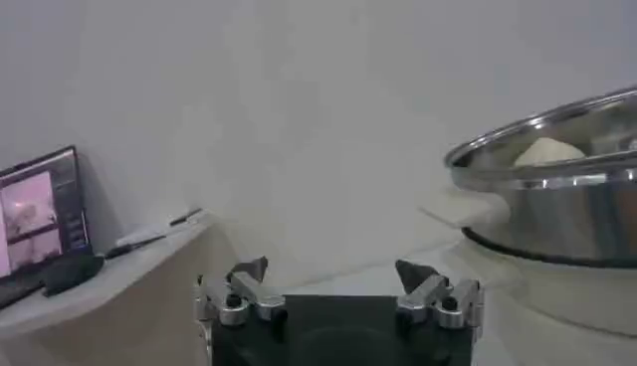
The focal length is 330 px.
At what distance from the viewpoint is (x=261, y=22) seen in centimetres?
65.3

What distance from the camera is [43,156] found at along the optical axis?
0.738 m

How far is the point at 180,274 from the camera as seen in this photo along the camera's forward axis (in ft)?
2.456

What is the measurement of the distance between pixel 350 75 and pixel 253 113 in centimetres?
21.3

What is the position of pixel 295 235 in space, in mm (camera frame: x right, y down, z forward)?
(-46, 111, 703)

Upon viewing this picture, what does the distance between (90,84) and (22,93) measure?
17.5 centimetres

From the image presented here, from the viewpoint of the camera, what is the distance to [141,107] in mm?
717

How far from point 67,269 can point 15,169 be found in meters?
0.447

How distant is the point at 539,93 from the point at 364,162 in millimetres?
335

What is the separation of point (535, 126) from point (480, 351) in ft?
0.924

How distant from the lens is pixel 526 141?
1.348 feet

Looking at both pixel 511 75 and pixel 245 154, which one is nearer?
pixel 511 75

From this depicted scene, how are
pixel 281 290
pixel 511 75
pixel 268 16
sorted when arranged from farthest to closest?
1. pixel 281 290
2. pixel 268 16
3. pixel 511 75

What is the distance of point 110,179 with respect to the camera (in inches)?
29.43

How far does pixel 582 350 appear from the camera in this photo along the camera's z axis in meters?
0.251

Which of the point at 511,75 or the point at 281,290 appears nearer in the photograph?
the point at 511,75

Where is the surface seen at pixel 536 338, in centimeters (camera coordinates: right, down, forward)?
(19.6, 13.8, 28.9)

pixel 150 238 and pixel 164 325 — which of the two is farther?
pixel 164 325

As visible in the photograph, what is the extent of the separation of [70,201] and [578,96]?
1026 mm

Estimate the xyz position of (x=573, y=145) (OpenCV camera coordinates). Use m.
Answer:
(0.316, -0.046, 0.399)

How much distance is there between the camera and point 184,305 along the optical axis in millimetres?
758

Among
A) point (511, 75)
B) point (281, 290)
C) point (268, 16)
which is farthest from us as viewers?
point (281, 290)

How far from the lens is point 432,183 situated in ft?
2.119
